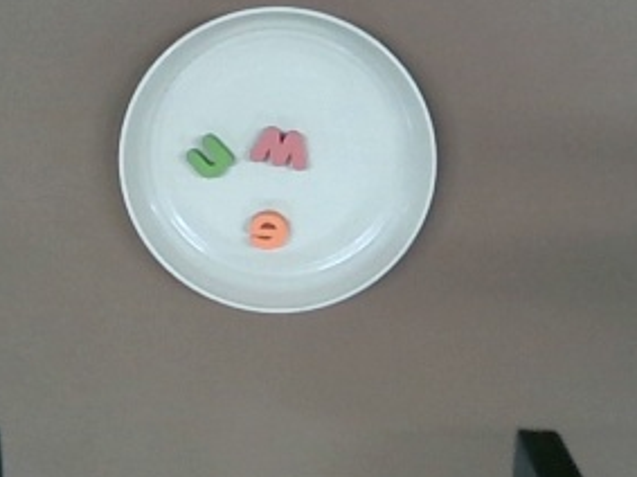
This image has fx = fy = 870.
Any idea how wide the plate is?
20.1 centimeters
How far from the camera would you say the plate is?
55.6 centimeters
